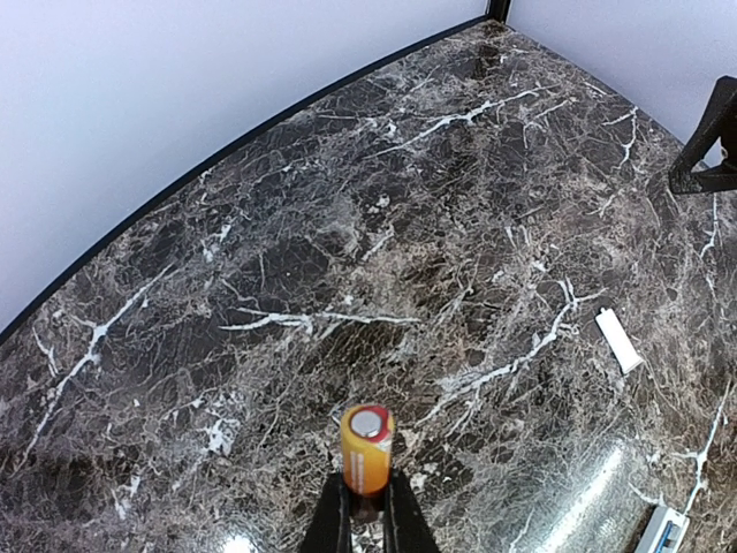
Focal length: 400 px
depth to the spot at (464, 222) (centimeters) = 37.2
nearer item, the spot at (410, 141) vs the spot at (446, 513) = spot at (446, 513)
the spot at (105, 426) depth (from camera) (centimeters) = 28.5
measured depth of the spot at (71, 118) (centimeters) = 27.9
